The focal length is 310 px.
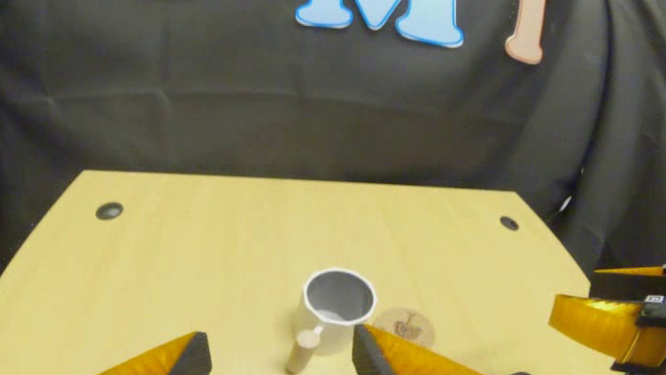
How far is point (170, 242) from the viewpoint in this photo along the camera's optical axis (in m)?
0.482

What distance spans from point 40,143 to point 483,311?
122.0 centimetres

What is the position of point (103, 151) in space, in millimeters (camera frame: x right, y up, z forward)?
(-636, 121, 686)

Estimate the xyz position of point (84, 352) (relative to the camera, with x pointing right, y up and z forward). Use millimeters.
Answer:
(-314, -256, 252)

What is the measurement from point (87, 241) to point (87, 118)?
444 mm

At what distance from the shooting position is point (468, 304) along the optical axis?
0.491 metres

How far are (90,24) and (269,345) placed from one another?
89.0cm

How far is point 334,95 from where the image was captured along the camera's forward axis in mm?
741

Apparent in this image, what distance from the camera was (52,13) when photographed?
16.42 inches

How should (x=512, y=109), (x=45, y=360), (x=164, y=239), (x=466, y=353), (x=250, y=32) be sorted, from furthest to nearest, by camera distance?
(x=512, y=109) → (x=250, y=32) → (x=164, y=239) → (x=466, y=353) → (x=45, y=360)

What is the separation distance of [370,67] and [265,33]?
0.886 feet

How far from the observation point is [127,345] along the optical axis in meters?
0.288

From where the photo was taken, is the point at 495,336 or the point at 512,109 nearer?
the point at 495,336

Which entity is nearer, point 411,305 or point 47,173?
point 411,305

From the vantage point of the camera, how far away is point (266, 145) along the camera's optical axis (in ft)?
2.585

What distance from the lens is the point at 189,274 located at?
431 mm

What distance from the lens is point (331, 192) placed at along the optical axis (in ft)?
2.398

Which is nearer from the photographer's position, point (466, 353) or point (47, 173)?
point (466, 353)

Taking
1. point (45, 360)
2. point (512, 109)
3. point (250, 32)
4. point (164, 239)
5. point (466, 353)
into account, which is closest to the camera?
point (45, 360)

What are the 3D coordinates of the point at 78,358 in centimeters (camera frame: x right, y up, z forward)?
(-31.7, -26.3, 24.0)

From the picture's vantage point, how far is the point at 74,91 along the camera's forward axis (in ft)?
1.866

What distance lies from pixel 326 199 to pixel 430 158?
1.219 ft

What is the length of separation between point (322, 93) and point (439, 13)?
0.403 m
